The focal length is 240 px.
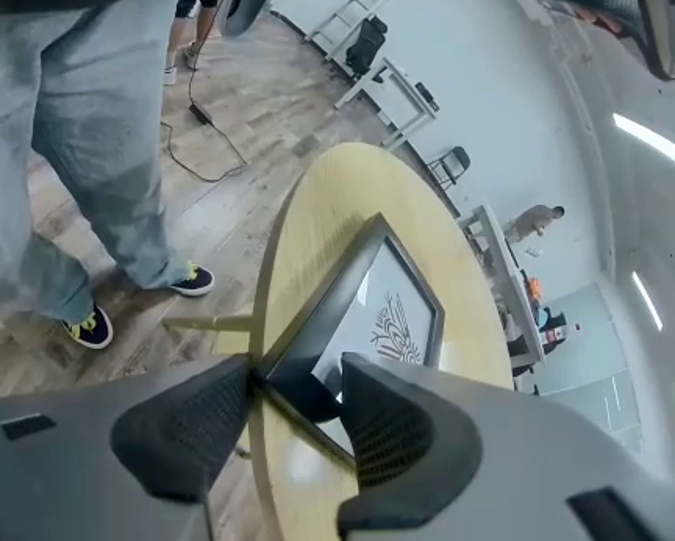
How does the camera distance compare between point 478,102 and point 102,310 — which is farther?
point 478,102

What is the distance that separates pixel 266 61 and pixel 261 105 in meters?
0.85

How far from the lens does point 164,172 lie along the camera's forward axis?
738mm

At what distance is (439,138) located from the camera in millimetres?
3622

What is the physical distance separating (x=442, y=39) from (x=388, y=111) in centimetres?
145.0

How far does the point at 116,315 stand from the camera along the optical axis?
51.8 cm

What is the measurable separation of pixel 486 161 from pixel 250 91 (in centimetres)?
406.5

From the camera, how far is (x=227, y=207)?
929 mm

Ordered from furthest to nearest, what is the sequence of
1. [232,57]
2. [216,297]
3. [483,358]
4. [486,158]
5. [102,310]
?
[486,158] > [232,57] > [216,297] > [102,310] > [483,358]

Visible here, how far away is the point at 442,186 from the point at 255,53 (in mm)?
3836

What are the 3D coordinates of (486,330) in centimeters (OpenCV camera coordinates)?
(27.4, 11.3, 41.1)

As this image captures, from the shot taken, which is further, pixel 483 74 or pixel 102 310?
pixel 483 74

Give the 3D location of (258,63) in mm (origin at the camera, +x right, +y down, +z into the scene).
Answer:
(-633, -1814, 1531)

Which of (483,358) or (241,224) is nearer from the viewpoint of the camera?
(483,358)

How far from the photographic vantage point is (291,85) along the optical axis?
1.77m

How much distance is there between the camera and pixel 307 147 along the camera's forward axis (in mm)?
1552

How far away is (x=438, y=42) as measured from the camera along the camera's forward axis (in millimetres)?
2574

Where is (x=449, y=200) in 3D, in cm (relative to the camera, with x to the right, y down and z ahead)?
(219.1, -128.6, 434.3)

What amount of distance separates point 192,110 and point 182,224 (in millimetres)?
683

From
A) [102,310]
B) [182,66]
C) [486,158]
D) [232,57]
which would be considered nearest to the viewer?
[102,310]

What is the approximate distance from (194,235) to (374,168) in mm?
774

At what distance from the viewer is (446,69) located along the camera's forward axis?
283.4 cm

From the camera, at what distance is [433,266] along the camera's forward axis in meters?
0.30
